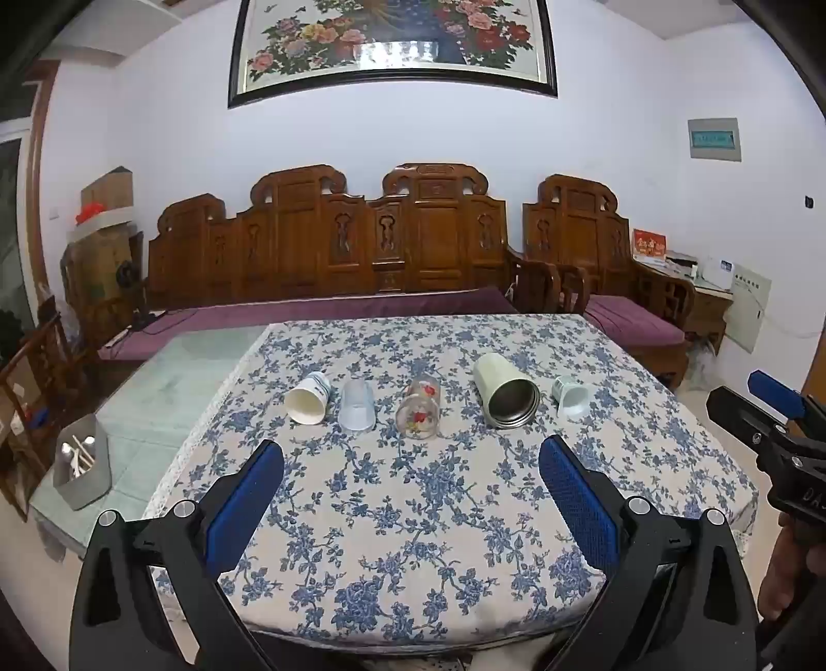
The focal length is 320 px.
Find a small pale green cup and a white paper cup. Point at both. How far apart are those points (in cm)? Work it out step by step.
Small pale green cup: at (570, 396), depth ~ 49.7 cm
White paper cup: at (307, 399), depth ~ 49.0 cm
Difference across the image ~ 44.3 cm
Depth difference = 49.7 - 49.0 = 0.7 cm
Total distance = sqrt(difference across the image**2 + depth difference**2) = sqrt(44.3**2 + 0.7**2) = 44.3 cm
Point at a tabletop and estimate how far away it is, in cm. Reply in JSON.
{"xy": [413, 593], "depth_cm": 25.7}
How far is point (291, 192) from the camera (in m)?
1.393
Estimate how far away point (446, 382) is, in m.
0.618
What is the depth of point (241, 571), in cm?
25.8
